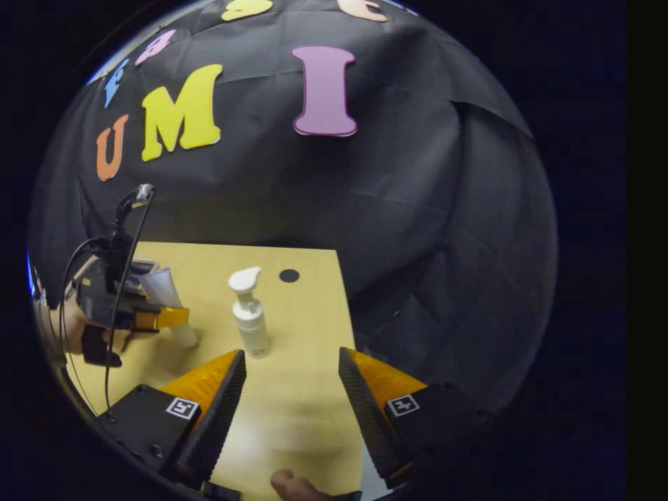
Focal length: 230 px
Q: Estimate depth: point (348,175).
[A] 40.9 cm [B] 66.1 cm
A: B
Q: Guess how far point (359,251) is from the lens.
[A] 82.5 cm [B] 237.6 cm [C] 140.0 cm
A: A
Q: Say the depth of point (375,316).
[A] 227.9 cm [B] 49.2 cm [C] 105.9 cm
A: C
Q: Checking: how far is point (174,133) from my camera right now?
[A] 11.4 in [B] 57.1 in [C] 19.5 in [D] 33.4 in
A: C
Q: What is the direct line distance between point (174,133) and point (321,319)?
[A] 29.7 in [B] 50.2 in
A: A
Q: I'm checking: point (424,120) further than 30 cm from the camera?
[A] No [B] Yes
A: B
